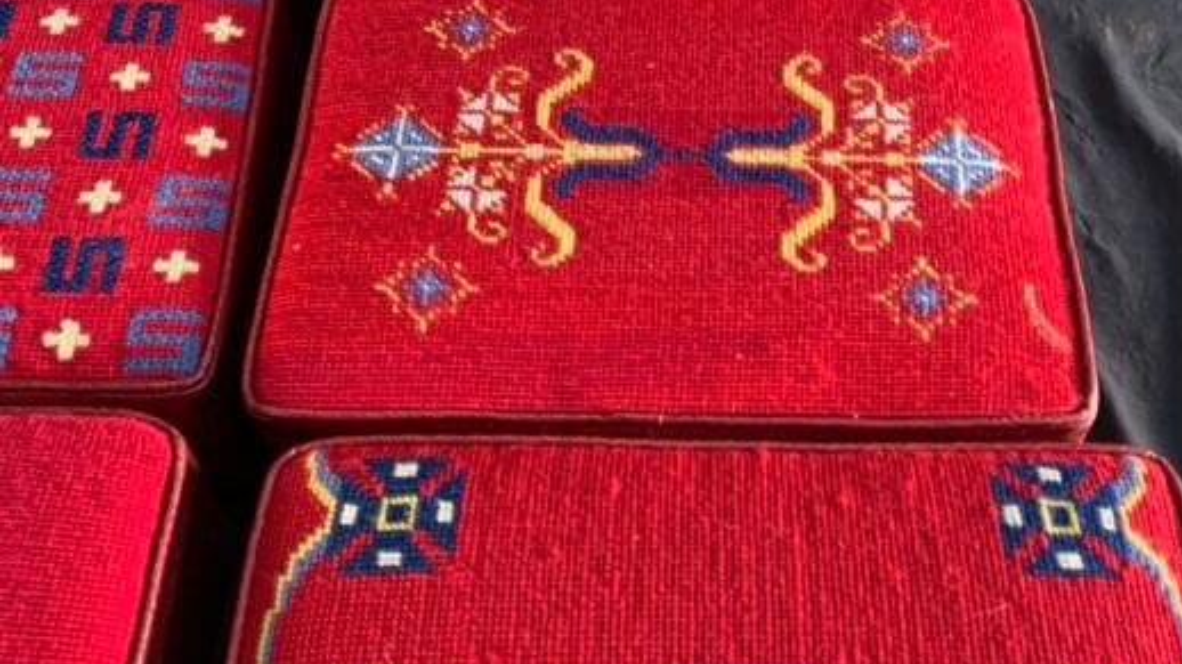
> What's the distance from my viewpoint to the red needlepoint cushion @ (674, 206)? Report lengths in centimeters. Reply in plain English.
That's 83.5 cm.
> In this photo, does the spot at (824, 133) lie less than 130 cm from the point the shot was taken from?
yes
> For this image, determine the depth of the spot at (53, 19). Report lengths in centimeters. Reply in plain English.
Estimated at 89.5 cm.
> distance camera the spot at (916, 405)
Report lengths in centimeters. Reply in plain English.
Around 78.8 cm.
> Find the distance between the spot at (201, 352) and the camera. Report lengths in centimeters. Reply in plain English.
Looks like 80.1 cm.
